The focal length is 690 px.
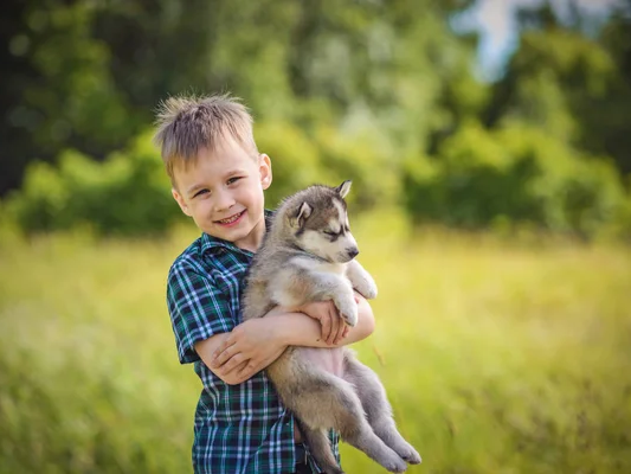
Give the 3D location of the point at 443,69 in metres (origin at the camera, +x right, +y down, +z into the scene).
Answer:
(2.96, -3.89, 16.00)

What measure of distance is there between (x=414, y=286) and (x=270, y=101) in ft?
18.9

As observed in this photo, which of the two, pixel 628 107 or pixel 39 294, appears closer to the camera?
pixel 39 294

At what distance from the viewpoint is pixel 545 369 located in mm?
5439

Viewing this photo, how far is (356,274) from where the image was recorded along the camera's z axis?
2443 millimetres

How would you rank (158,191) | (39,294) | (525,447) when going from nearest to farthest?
(525,447)
(39,294)
(158,191)

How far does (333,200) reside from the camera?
2.36 m

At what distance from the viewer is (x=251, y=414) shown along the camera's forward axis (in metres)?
2.13

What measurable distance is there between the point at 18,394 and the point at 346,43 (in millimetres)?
10130

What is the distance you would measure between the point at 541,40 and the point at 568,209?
14.8 feet

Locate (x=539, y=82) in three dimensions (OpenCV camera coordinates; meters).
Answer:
(4.67, -3.23, 14.46)

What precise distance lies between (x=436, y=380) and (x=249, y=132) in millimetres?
3354

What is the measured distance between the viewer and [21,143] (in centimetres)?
1268

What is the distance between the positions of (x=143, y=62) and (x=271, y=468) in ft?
39.0

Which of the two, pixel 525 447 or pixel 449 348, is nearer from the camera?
pixel 525 447

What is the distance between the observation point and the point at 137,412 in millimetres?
5117

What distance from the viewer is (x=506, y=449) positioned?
160 inches

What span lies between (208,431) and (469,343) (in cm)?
423

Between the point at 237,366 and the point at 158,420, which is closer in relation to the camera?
the point at 237,366

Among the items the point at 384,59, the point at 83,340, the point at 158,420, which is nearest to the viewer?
the point at 158,420

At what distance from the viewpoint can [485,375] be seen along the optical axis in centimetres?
531

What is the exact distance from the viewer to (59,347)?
622 cm

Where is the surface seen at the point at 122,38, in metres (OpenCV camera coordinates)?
(-3.60, -3.70, 12.73)
